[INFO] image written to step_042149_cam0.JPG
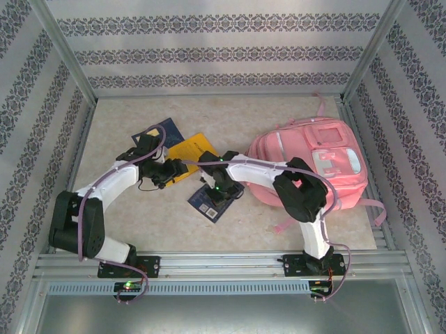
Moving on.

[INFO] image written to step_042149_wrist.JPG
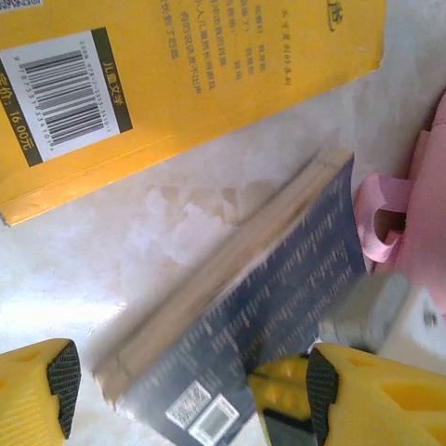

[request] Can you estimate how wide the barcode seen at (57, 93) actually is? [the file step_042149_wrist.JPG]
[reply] 0.019 meters.
